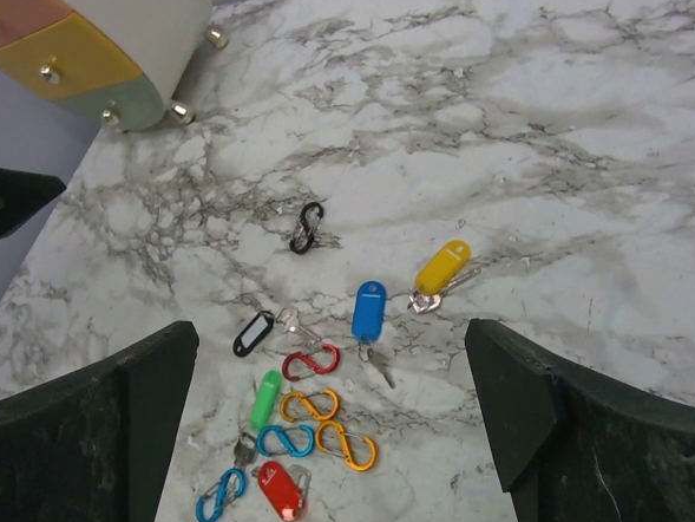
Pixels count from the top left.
<question>Suppose another picture is butted against this photo's left edge. Is the blue clip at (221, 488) nearer that shared border than the opposite edge?</question>
<answer>Yes</answer>
<question>If you read the image row by row starting at the top edge, which of the blue-tagged key at (372, 295) or the blue clip comes up first?</question>
<answer>The blue-tagged key</answer>
<question>In a mirrored copy of the camera image, which side of the blue clip would the blue-tagged key at (372, 295) appear on: left or right?</question>
<answer>Left</answer>
<question>If I'm facing the camera, should I look to my right or left of the red tag at (277, 487) to find the yellow-tagged key at (451, 258)?</question>
<answer>Left</answer>
<question>If grasping right here misses the yellow-tagged key at (451, 258), was the gripper too far to the left or right in the camera view?</question>
<answer>Left</answer>
